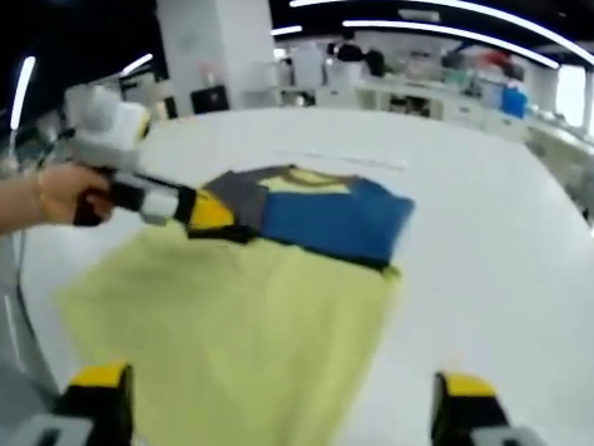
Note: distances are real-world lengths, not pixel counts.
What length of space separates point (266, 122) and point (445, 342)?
2.938 feet

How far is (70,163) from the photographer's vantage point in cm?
17.5

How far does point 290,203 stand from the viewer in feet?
1.20

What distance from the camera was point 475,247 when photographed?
266 millimetres

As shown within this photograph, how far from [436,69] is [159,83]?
5.22 meters

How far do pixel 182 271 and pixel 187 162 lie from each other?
16.99 inches

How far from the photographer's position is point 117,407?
0.178ft

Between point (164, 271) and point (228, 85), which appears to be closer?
point (164, 271)

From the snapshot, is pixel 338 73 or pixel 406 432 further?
pixel 338 73

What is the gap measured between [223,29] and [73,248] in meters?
2.88

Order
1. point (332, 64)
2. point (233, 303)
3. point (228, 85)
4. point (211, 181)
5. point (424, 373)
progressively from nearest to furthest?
point (424, 373)
point (233, 303)
point (211, 181)
point (332, 64)
point (228, 85)

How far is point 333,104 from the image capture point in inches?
89.71

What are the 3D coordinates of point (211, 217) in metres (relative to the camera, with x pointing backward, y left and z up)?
(-0.256, 0.086, 0.007)

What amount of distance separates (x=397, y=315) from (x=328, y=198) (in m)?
0.21

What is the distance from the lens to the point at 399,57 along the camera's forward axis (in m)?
4.73

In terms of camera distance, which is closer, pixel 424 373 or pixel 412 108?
pixel 424 373

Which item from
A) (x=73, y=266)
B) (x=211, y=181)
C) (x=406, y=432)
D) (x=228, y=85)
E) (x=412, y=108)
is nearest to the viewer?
(x=406, y=432)

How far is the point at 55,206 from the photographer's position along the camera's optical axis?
17.1cm

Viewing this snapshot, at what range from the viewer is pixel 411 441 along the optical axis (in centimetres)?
11.4

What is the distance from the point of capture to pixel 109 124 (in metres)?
0.18

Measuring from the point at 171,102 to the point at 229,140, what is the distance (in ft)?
10.15

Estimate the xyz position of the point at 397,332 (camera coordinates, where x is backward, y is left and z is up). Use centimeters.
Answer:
(-19.0, -8.4, -8.7)

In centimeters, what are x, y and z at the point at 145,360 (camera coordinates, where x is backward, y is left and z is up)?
(-17.5, 12.9, -11.5)
